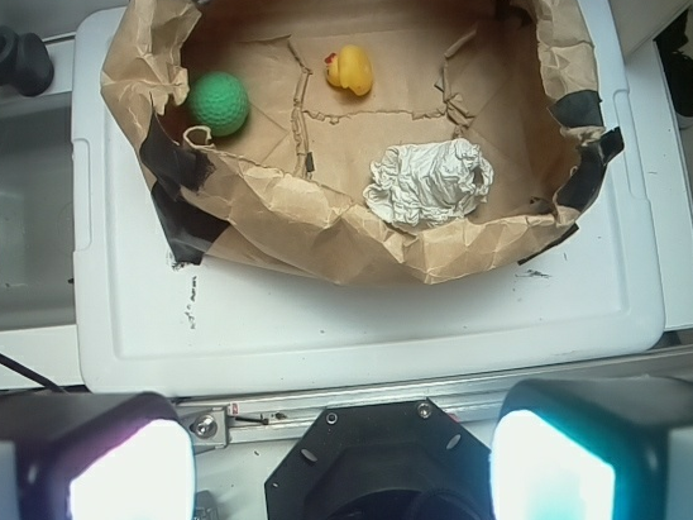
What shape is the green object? It is round, like a ball.
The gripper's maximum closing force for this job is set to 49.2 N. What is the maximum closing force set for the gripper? 49.2 N
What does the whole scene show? An open container of brown paper, patched with black tape, sits on a white plastic surface and holds a green ball, a yellow rubber duck and a crumpled white item. Parts of the gripper, with bright glowing areas, show along the bottom edge. Metal rails and a black angular part are also visible near the bottom.
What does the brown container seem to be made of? It seems to be made of brown paper.
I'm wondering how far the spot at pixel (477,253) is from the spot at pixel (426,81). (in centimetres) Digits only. 16.3
